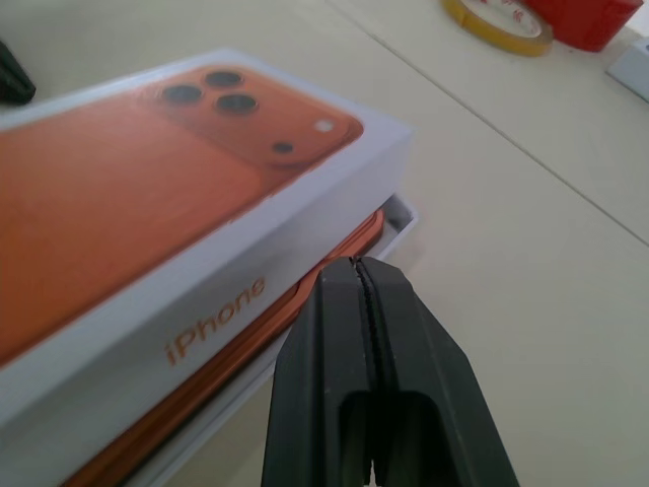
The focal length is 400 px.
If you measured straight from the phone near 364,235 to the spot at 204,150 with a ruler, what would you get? 6.3cm
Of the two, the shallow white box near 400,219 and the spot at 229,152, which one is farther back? the shallow white box near 400,219
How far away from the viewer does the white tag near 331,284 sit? not in view
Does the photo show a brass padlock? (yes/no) no
